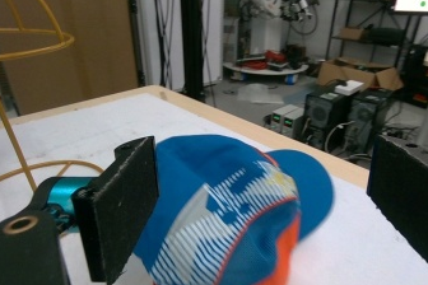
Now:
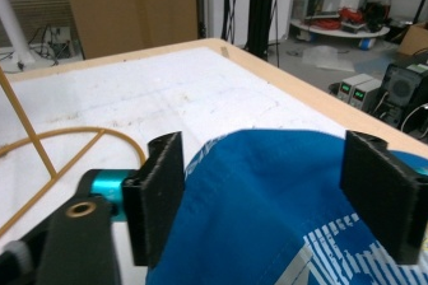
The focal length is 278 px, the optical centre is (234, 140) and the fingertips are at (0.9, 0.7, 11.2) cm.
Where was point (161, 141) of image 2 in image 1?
[128, 147]
